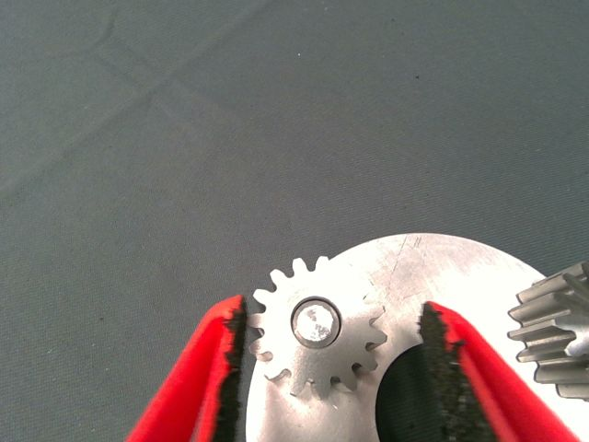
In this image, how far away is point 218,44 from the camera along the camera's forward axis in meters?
0.195

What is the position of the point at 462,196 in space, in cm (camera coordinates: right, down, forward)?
(7.2, -1.2, 15.8)

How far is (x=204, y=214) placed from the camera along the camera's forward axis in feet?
0.503

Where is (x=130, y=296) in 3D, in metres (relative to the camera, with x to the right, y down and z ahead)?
(-0.067, 0.028, 0.139)

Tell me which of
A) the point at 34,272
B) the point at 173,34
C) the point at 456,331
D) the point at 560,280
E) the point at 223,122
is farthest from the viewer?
the point at 173,34

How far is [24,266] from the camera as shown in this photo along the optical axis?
143mm

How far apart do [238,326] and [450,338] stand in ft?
0.154

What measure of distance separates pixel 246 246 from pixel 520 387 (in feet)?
0.348

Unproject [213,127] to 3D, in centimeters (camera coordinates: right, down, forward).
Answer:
(-4.2, -4.7, 17.2)

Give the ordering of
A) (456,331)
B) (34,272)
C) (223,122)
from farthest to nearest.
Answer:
(223,122)
(34,272)
(456,331)

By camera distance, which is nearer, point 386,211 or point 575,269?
point 575,269

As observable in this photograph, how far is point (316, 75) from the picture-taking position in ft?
0.612

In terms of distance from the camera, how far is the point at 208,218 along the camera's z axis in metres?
0.153

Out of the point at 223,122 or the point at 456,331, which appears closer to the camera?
the point at 456,331

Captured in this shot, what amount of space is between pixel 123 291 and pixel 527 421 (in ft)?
0.441

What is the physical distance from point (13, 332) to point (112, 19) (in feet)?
0.570

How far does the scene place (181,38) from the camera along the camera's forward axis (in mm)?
198

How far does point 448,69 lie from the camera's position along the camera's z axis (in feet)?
0.622

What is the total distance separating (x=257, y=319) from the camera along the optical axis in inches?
4.64

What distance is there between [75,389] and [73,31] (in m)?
0.189

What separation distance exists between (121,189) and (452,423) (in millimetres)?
151

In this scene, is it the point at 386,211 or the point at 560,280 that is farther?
the point at 386,211

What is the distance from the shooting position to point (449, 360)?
0.076 metres
